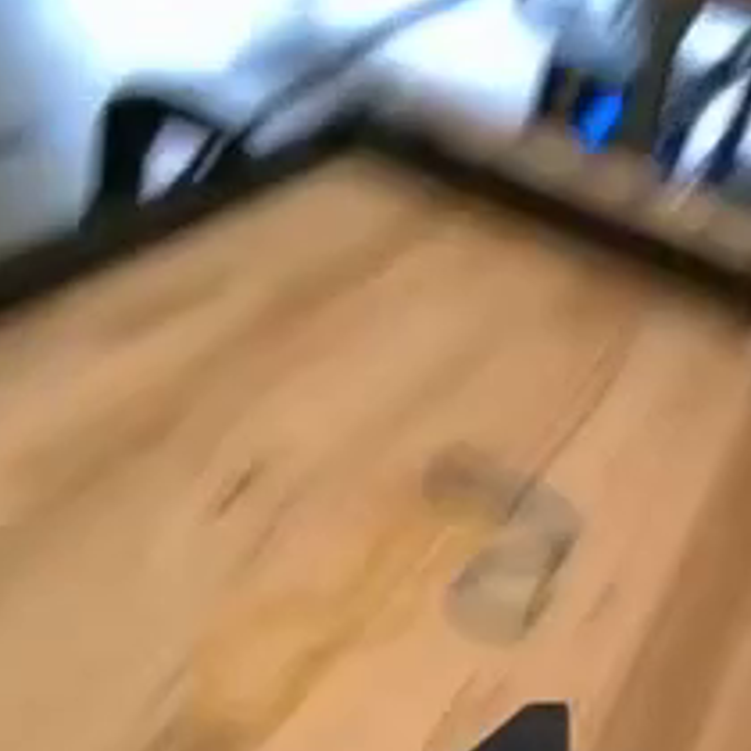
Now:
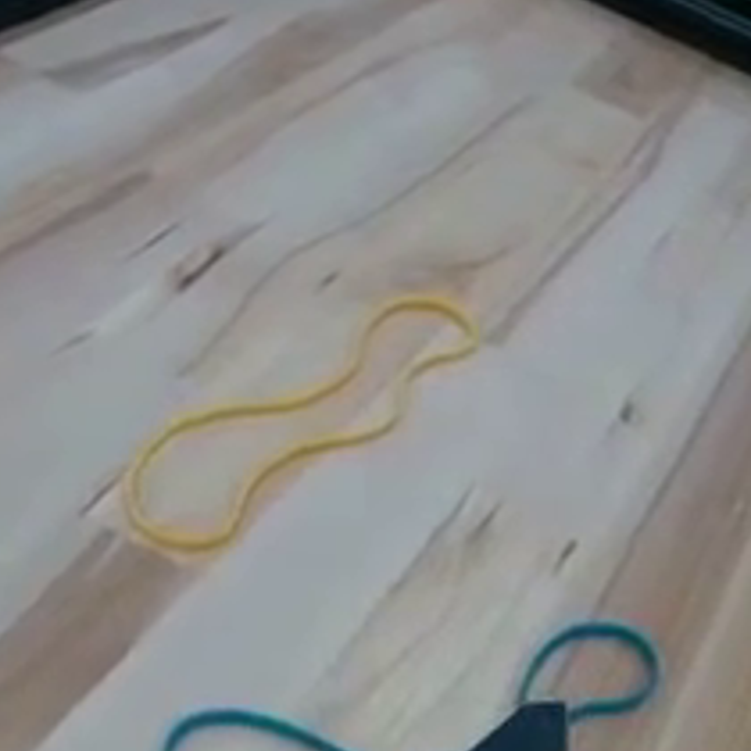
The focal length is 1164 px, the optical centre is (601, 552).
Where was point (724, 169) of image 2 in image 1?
[672, 383]
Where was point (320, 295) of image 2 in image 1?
[342, 505]
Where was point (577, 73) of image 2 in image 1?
[546, 303]
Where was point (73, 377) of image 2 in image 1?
[144, 583]
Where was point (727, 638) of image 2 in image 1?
out of view
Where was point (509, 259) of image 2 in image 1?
[498, 468]
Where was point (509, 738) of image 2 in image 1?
on the gripper
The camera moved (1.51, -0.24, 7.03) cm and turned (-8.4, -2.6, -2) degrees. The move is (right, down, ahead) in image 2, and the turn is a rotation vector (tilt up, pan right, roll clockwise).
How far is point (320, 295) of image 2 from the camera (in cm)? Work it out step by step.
Same point in image 1: (342, 505)
Lens distortion: small
Corrected for the turn = (342, 505) rotated by (8.4, 2.6, 2) degrees = (398, 325)
Shift in x = 398 - 320 = 78 px
Pixels from centre = 398 - 601 = -203 px
Depth = (focal length · move right - pixels from centre · move ahead) / shift = (1164 · 1.51 - (-203) · 7.03) / 78 = (1757.64 - (-1427.09)) / 78 = 3184.73 / 78 = 40.8 cm
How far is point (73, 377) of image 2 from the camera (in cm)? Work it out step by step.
Same point in image 1: (144, 583)
Lens distortion: small
Corrected for the turn = (144, 583) rotated by (8.4, 2.6, 2) degrees = (203, 398)
Shift in x = 203 - 73 = 130 px
Pixels from centre = 203 - 601 = -398 px
Depth = (focal length · move right - pixels from centre · move ahead) / shift = (1164 · 1.51 - (-398) · 7.03) / 130 = (1757.64 - (-2797.94)) / 130 = 4555.58 / 130 = 35.0 cm
